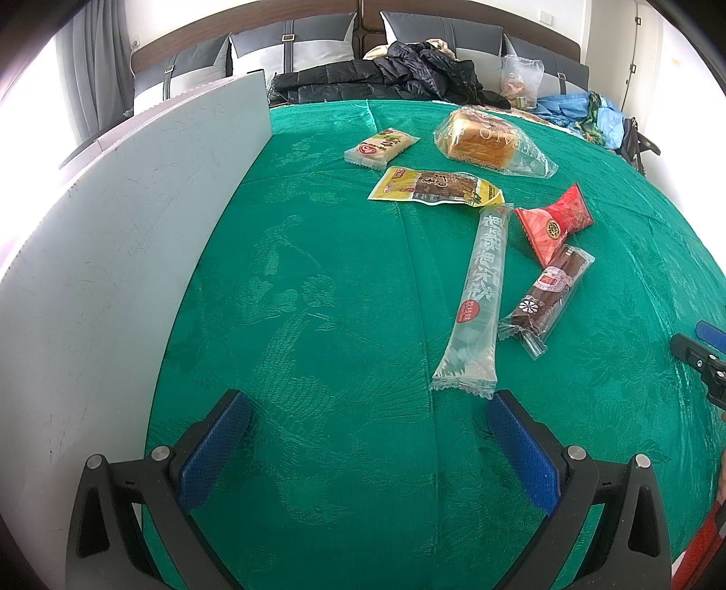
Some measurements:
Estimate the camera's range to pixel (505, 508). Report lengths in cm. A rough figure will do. 8 centimeters.
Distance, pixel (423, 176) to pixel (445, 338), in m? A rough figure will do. It's about 0.15 meters.
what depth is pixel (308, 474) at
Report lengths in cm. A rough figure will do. I'd estimate 9 centimeters.
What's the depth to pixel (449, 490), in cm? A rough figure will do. The camera is 9 centimeters from pixel (449, 490).
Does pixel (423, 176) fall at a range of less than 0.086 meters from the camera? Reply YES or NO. NO.
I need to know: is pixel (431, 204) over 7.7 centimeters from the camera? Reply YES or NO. YES.
